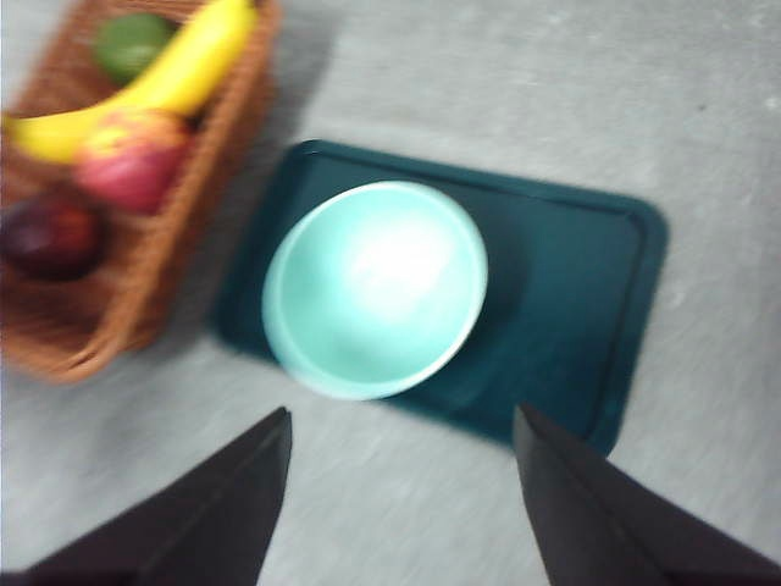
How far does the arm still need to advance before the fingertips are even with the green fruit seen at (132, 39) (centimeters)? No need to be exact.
That'd be 36cm.
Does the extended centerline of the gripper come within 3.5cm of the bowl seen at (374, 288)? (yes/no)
No.
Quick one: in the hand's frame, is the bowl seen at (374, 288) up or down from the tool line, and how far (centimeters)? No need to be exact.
Move the gripper 6cm down.
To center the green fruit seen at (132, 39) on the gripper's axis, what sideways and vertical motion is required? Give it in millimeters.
Move the gripper 203mm left and 99mm up.
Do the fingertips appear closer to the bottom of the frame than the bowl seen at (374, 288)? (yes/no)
Yes.
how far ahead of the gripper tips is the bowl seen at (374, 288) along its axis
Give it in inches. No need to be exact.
Looks like 9in.
